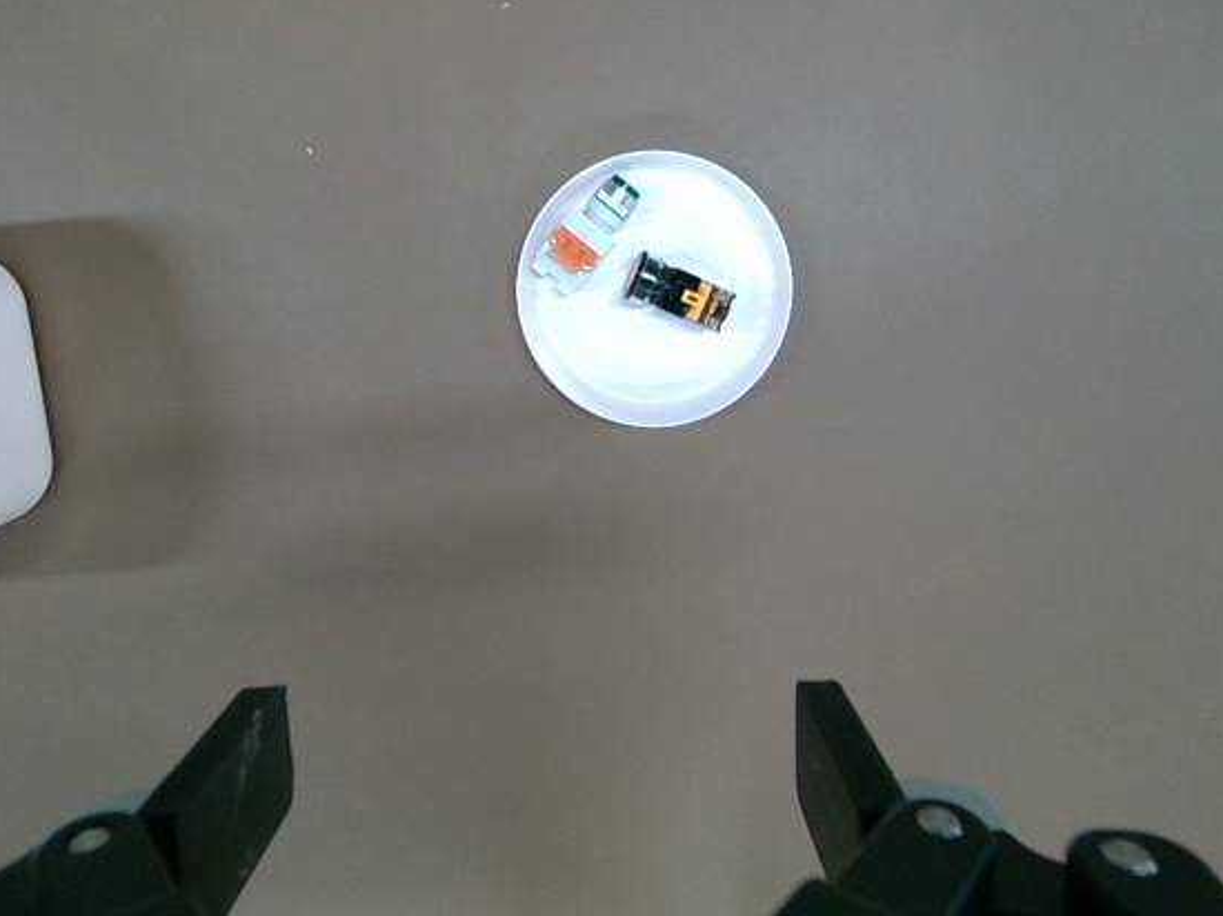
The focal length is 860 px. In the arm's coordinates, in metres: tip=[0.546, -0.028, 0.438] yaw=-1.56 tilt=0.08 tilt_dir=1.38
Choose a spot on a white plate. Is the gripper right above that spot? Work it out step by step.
White plate: pixel (639, 370)
Going straight down, the gripper lands at: (623, 409)
Gap right in the image ~ 0.010 m
Gap up in the image ~ 0.026 m
Image right, in the arm's axes = (cos(yaw), sin(yaw)) = (cos(-1.56), sin(-1.56)) = (0.011, -1.000)
Image up, in the arm's axes = (-sin(yaw), cos(yaw)) = (1.000, 0.011)
Move = gap right * image right + gap up * image up = 0.010 * (0.011, -1.000) + 0.026 * (1.000, 0.011) = (0.026, -0.010) m
New position = tip + move = (0.546, -0.028) + (0.026, -0.010) = (0.572, -0.038) m
Distance to move = sqrt(0.026**2 + (-0.010)**2) = 0.028 m
Lined up (within 0.02 m)? 0.028 >= 0.02, so no
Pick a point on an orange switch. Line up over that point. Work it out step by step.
Orange switch: pixel (577, 250)
Going straight down, the gripper lands at: (623, 409)
Gap right in the image ~ -0.030 m
Gap up in the image ~ 0.107 m
Image right, in the arm's axes = (cos(yaw), sin(yaw)) = (cos(-1.56), sin(-1.56)) = (0.011, -1.000)
Image up, in the arm's axes = (-sin(yaw), cos(yaw)) = (1.000, 0.011)
Move = gap right * image right + gap up * image up = -0.030 * (0.011, -1.000) + 0.107 * (1.000, 0.011) = (0.107, 0.031) m
New position = tip + move = (0.546, -0.028) + (0.107, 0.031) = (0.653, 0.003) m
Distance to move = sqrt(0.107**2 + 0.031**2) = 0.111 m
Lined up before the move (within 0.02 m)? 0.111 >= 0.02, so no
